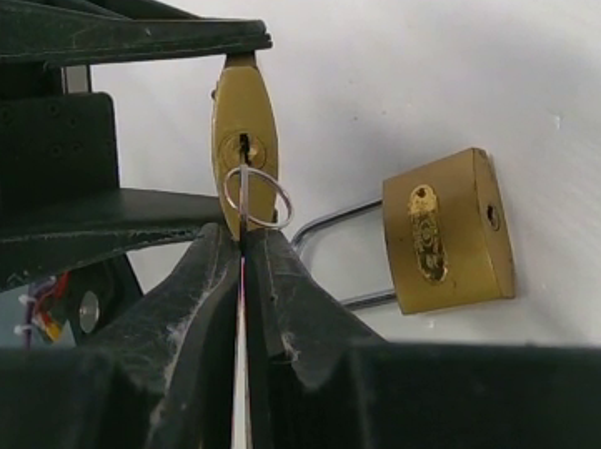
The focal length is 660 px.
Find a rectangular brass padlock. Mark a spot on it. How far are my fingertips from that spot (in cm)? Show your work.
Where the fingertips would meet: pixel (242, 238), depth ≈ 14.9 cm
Rectangular brass padlock: pixel (445, 218), depth ≈ 24.4 cm
Forward = object depth - fingertip depth = 24.4 - 14.9 = 9.5 cm
Right of the fingertips ≈ 7.4 cm
Down from the fingertips ≈ 0.5 cm
Straight-line distance = √(forward² + right² + down²) = √(9.5² + 7.4² + 0.5²) = 12.1 cm
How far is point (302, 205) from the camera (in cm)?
33.0
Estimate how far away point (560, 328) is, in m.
0.22
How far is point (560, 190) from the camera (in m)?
0.23
